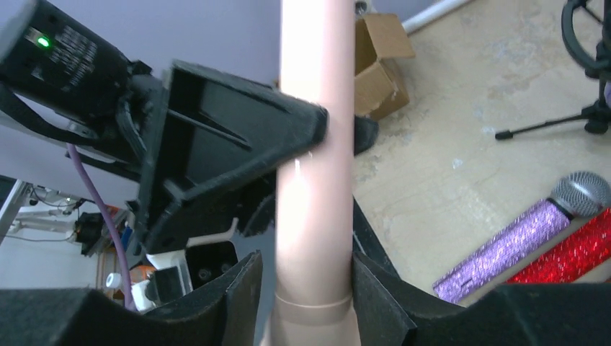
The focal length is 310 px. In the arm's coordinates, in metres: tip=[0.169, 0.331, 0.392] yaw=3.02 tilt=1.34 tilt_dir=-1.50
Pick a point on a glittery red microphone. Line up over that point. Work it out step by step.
Glittery red microphone: at (582, 251)
Where the gripper would land: (486, 320)
Gap right in the picture ≈ 0.123 m
Gap up in the picture ≈ 0.057 m
Picture right, in the arm's axes = (cos(yaw), sin(yaw)) = (cos(3.02), sin(3.02)) = (-0.993, 0.121)
Picture up, in the arm's axes = (-sin(yaw), cos(yaw)) = (-0.121, -0.993)
Move = gap right * picture right + gap up * picture up = 0.123 * (-0.993, 0.121) + 0.057 * (-0.121, -0.993) = (-0.129, -0.042) m
New position = tip + move = (0.169, 0.331) + (-0.129, -0.042) = (0.040, 0.289) m
Length of the move = sqrt((-0.129)^2 + (-0.042)^2) = 0.136 m
Already lined up (within 0.02 m)? 0.136 >= 0.02, so no
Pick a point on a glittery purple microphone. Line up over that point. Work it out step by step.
Glittery purple microphone: at (578, 200)
Where the gripper would land: (486, 320)
Gap right in the picture ≈ 0.139 m
Gap up in the picture ≈ 0.112 m
Picture right, in the arm's axes = (cos(yaw), sin(yaw)) = (cos(3.02), sin(3.02)) = (-0.993, 0.121)
Picture up, in the arm's axes = (-sin(yaw), cos(yaw)) = (-0.121, -0.993)
Move = gap right * picture right + gap up * picture up = 0.139 * (-0.993, 0.121) + 0.112 * (-0.121, -0.993) = (-0.152, -0.094) m
New position = tip + move = (0.169, 0.331) + (-0.152, -0.094) = (0.017, 0.237) m
Length of the move = sqrt((-0.152)^2 + (-0.094)^2) = 0.179 m
Already lined up (within 0.02 m)? 0.179 >= 0.02, so no
